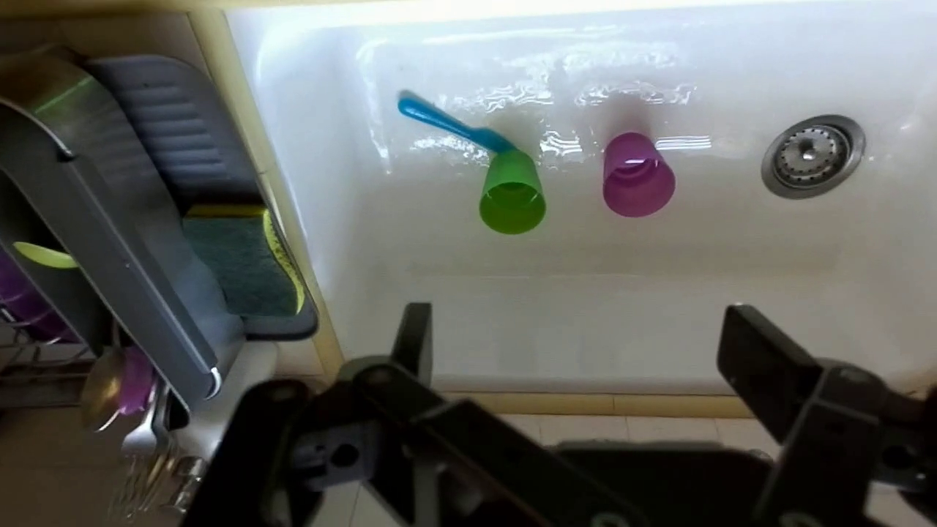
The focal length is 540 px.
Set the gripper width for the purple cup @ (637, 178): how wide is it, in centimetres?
about 7.3 cm
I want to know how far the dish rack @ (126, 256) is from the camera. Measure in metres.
about 0.389 m
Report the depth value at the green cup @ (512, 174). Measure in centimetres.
about 61.6 cm
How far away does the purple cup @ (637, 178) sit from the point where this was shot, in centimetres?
about 58.5 cm
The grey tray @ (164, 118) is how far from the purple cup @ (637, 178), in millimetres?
about 452 mm
